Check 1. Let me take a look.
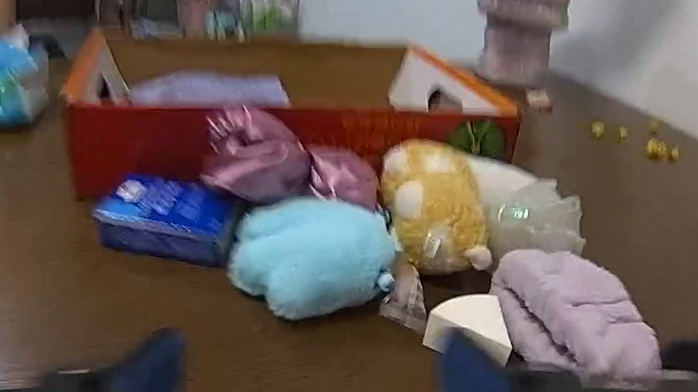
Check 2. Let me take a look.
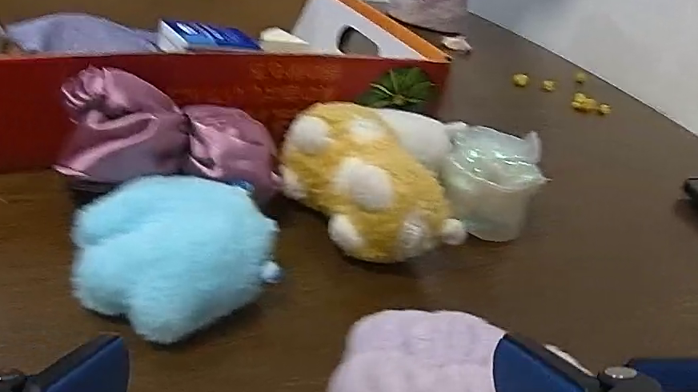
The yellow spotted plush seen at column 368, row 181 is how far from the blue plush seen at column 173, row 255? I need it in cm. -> 9.7 cm
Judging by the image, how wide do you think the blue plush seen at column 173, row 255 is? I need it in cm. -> 8.5 cm
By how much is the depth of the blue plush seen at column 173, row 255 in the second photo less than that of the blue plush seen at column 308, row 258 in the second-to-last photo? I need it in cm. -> 6.4 cm
